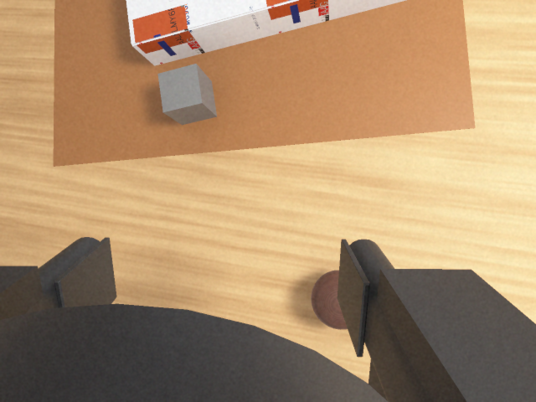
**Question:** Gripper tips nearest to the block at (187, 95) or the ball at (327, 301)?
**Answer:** The ball.

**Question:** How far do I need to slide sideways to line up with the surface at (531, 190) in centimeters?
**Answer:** Right: 19.7 cm.

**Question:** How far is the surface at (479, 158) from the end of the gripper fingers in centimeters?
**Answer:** 21.8 cm.

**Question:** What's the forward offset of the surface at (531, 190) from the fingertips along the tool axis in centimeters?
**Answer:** 12.8 cm.

